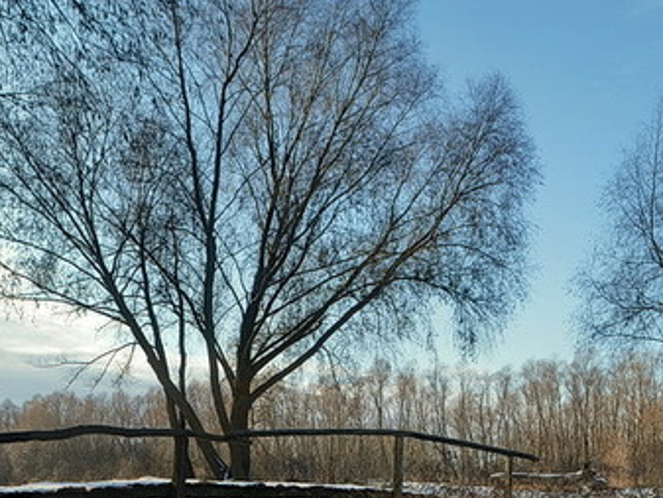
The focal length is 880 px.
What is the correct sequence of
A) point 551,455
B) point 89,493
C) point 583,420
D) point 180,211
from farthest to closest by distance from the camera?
point 583,420
point 551,455
point 180,211
point 89,493

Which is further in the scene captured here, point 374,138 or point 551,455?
point 551,455

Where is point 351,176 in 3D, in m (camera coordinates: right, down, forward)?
(0.42, -1.55, 19.16)

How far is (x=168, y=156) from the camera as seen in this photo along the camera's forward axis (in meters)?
17.6

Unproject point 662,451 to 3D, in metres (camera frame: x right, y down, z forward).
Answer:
(12.00, 7.40, 32.07)

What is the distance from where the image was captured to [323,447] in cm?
4640

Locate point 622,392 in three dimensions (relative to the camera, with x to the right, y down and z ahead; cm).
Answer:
(1871, 930, 5687)

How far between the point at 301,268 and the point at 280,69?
167 inches

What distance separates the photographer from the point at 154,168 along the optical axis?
17.2 meters

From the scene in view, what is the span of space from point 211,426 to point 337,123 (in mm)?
13018

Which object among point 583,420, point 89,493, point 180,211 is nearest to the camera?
point 89,493

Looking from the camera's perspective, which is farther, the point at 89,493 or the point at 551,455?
the point at 551,455

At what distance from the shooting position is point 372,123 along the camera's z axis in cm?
1918

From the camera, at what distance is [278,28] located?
18684mm

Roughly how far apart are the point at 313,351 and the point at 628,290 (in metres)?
7.26

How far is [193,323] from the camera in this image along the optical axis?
61.9ft

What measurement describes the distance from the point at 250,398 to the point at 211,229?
368cm

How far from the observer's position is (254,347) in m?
19.1

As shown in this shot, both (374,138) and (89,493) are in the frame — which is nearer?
(89,493)

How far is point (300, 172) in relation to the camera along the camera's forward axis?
19323 millimetres

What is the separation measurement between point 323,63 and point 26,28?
14691 mm

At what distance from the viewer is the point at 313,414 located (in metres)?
60.9

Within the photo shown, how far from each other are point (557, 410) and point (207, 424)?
3707cm
